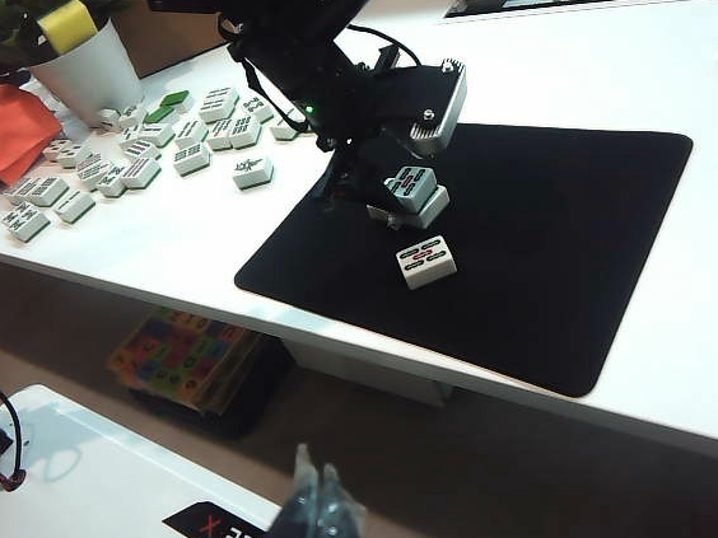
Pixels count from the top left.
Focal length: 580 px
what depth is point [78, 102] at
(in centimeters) It's roughly 99.9 centimeters from the lens.
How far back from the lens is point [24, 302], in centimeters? Point [24, 302] sits about 212.6 centimeters away.
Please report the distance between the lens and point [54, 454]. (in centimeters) It's roughly 52.9 centimeters from the lens.
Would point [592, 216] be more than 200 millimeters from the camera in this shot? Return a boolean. True
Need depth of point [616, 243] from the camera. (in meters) It's 0.458 meters away.
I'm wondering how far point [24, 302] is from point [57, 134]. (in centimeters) Around 132.9 centimeters.
